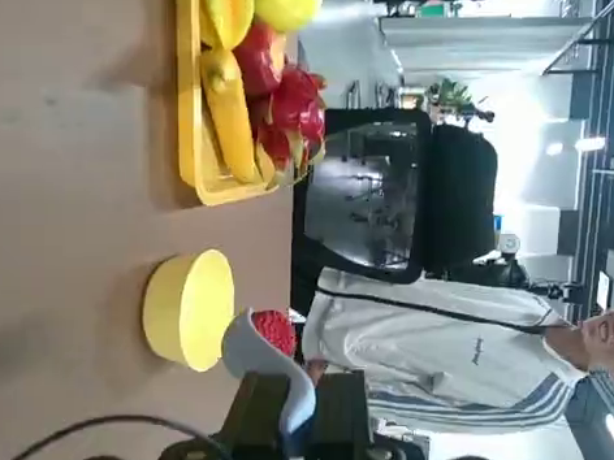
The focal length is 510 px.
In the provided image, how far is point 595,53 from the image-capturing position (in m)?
5.714

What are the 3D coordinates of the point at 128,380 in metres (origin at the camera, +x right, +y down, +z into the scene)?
(-0.161, 0.136, 0.460)

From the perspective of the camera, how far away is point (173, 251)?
1.713ft

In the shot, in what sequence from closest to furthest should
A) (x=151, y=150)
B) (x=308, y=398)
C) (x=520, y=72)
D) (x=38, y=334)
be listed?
(x=308, y=398), (x=38, y=334), (x=151, y=150), (x=520, y=72)

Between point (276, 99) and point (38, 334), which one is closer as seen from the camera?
point (38, 334)

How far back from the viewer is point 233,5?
498 mm

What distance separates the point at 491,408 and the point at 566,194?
18.221 ft

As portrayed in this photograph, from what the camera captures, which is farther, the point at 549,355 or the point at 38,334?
the point at 549,355

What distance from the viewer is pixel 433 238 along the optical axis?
4.537 feet

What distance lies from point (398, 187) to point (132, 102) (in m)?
1.064

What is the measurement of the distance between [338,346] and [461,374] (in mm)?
326

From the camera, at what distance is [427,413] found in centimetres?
127.1

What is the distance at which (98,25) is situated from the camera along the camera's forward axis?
398 millimetres

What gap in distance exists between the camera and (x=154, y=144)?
47.9 cm

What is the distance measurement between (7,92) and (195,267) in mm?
207

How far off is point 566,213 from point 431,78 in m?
2.370

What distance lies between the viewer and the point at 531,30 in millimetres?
5516

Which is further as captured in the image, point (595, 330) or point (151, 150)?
point (595, 330)

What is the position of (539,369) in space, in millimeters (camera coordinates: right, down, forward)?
(575, 347, 1203)

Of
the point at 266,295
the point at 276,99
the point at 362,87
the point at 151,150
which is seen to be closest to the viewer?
the point at 151,150

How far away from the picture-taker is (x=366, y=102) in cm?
562.9

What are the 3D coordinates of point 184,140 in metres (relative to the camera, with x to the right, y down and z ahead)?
(-0.121, -0.088, 0.508)

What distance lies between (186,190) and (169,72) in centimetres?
12.0
